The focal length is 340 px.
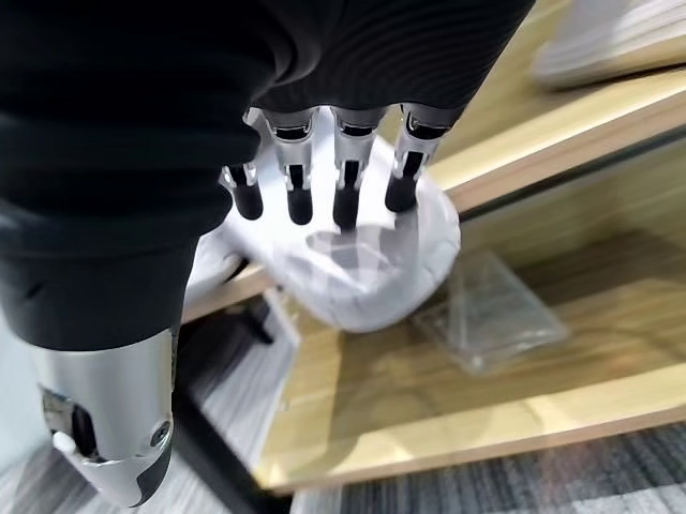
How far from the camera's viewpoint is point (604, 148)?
0.172 metres

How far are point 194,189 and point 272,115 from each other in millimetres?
68

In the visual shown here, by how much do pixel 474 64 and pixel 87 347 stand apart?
96 millimetres

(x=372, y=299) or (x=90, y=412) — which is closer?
(x=90, y=412)

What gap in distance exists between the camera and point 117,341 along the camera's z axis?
0.203 ft

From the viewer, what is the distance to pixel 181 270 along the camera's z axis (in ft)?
0.214

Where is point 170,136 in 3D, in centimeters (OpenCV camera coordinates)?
(-2.3, -2.0, 4.9)

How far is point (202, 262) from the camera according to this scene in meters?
0.243

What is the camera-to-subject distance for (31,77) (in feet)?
0.130

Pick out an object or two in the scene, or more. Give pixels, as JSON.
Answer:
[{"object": "clear plastic sheet", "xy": [488, 311]}]

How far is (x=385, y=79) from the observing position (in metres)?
0.075

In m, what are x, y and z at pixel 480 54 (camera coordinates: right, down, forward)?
(0.032, -0.046, 0.071)

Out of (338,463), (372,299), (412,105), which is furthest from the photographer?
(338,463)

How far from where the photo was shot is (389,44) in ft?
0.214

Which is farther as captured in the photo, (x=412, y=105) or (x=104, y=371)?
(x=412, y=105)

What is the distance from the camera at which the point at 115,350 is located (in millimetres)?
62

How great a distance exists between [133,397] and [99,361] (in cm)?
1.1

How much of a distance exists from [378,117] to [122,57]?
0.092 meters
